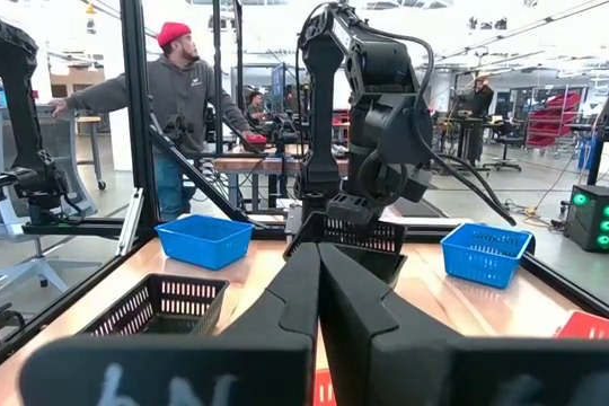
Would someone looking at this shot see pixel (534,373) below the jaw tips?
yes
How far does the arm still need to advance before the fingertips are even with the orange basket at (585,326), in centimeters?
21.1
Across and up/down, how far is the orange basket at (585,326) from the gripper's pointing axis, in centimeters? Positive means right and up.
(30.2, -19.6)
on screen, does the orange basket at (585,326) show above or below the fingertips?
below
